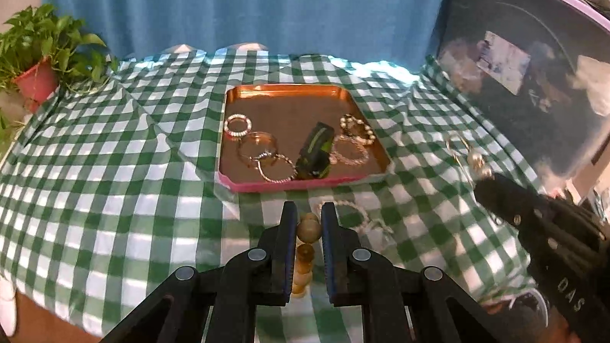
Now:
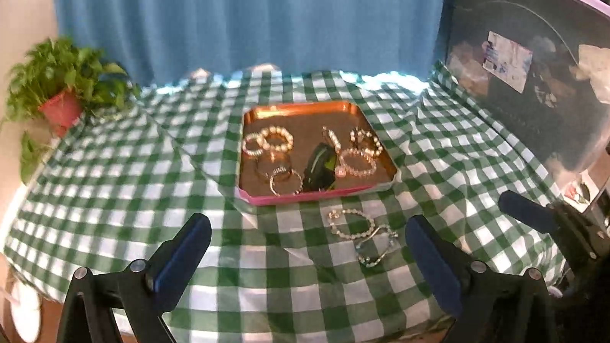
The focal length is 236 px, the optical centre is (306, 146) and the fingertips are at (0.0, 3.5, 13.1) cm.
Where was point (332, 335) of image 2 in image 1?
[327, 340]
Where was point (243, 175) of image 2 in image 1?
[224, 158]
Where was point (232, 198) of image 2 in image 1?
[212, 183]
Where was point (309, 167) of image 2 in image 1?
[306, 147]
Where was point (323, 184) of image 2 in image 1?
[317, 169]
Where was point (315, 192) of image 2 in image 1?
[304, 180]
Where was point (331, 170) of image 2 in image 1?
[327, 153]
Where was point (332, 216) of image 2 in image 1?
[322, 208]
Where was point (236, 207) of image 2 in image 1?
[216, 194]
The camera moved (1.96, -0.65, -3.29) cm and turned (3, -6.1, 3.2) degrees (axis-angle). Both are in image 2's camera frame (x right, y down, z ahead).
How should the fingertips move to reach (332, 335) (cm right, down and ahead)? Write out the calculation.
Same point in image 1: (327, 340)
Lens distortion: noticeable, but triangulation still works here
With the camera's turn undone = (327, 340) rotated by (-3, 6.1, -3.2) degrees = (366, 363)
Parallax in x = 366 - 332 = 34 px
Pixels from centre = 366 - 306 = 60 px
Depth = (focal length × move right - pixels from centre × move ahead) / parallax = (236 × 1.96 - 60 × (-3.29)) / 34 = (462.56 - (-197.4)) / 34 = 659.96 / 34 = 19.4 cm
Right of the camera ≈ 2.8 cm
Down from the camera ≈ 20.6 cm
From the fingertips = (right, down, depth) - fingertips = (2.8, 20.6, 19.4) - (0.0, 3.5, 13.1) = (2.8, 17.1, 6.3) cm
If I closed now, would that point be between the fingertips? no
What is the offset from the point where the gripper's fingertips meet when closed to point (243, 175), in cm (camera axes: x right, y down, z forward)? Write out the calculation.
Same point in image 1: (224, 158)
Lens distortion: small
With the camera's turn undone = (224, 158) rotated by (-3, 6.1, -3.2) degrees = (252, 174)
Parallax in x = 252 - 243 = 9 px, too small to triangulate
Depth ≈ 36.6 cm
Right of the camera ≈ -10.1 cm
Down from the camera ≈ 4.7 cm
From the fingertips = (right, down, depth) - fingertips = (-10.1, 4.7, 36.6) - (0.0, 3.5, 13.1) = (-10.1, 1.2, 23.5) cm
If I closed now, would that point be between the fingertips? no
